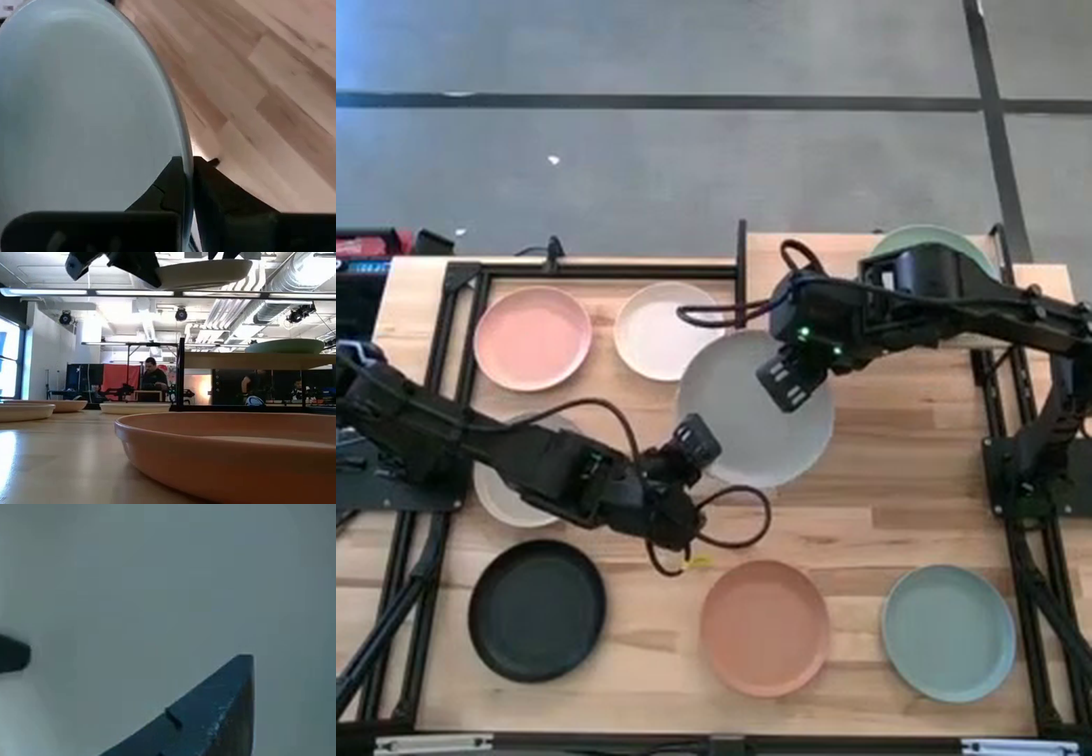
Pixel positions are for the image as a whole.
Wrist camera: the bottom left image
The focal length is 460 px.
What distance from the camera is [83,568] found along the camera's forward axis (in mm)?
214

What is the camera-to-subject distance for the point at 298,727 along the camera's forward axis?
0.155m

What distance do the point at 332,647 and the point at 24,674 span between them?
15.8 centimetres

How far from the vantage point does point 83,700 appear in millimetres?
234

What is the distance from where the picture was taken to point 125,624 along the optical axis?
213 mm

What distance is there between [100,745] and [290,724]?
0.340 feet

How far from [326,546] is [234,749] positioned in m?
0.072

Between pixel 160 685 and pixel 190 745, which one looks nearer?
pixel 190 745

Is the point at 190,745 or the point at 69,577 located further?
the point at 69,577

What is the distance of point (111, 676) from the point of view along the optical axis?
0.738ft

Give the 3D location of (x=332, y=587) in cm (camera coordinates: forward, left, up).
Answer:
(12.9, -4.9, 1.2)

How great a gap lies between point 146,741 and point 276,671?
10.0 cm

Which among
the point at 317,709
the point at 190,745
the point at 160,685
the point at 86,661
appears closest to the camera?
the point at 190,745

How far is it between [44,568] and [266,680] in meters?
0.115

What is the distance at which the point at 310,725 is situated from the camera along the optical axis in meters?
0.151

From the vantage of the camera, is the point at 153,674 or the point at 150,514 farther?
the point at 153,674

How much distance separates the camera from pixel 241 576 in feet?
0.530

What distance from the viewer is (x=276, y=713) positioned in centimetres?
16.3

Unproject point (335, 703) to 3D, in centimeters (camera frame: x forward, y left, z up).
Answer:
(13.9, -5.3, -2.4)

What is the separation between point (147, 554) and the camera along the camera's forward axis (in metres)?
0.192

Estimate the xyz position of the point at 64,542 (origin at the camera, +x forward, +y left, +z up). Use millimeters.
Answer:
(211, 43, 38)

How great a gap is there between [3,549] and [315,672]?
5.78 inches

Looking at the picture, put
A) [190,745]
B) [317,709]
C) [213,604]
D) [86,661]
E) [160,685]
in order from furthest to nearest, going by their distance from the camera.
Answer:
[86,661] > [160,685] > [213,604] > [317,709] > [190,745]
